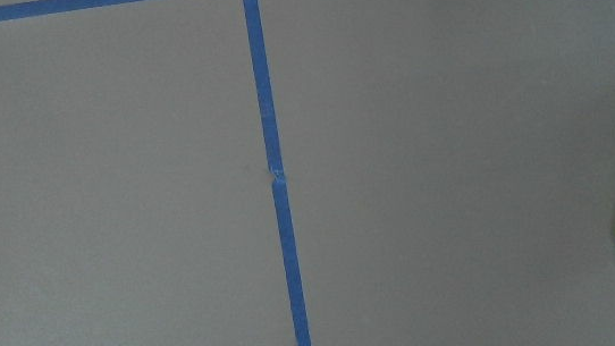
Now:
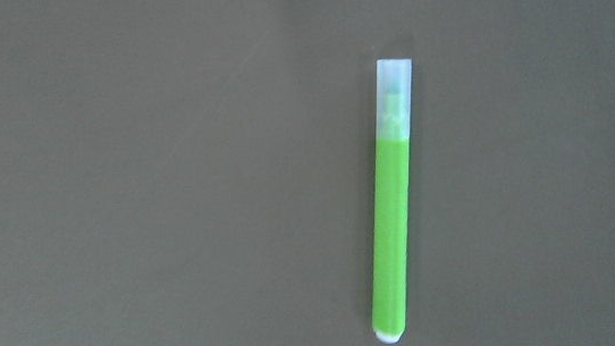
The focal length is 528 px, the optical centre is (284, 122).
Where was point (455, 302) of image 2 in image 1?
out of view
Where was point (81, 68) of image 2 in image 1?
[462, 29]
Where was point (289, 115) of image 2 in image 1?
[584, 88]
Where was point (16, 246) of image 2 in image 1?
[391, 134]
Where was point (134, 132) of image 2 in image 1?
[483, 77]
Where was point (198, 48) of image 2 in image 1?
[536, 31]
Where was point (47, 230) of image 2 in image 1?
[413, 129]
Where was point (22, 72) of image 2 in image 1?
[427, 24]
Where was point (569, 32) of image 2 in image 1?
out of view
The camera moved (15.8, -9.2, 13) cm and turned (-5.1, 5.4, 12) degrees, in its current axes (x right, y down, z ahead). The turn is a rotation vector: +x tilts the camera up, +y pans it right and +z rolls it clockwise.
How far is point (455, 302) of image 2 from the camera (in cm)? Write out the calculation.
Match in image 1: out of view, so can't triangulate
Depth: about 27.3 cm
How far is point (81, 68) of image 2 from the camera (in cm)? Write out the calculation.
Match in image 1: (462, 29)
Lens distortion: small
Corrected for the turn = (462, 29) rotated by (5.1, -5.4, -12) degrees = (384, -47)
Disparity in x = 384 - 81 = 303 px
Pixels from centre = 384 - 284 = 100 px
Depth = (focal length * move right - pixels from centre * move ahead) / disparity = (528 * 15.8 - 100 * 13) / 303 = (8342.4 - 1300) / 303 = 7042.4 / 303 = 23.2 cm
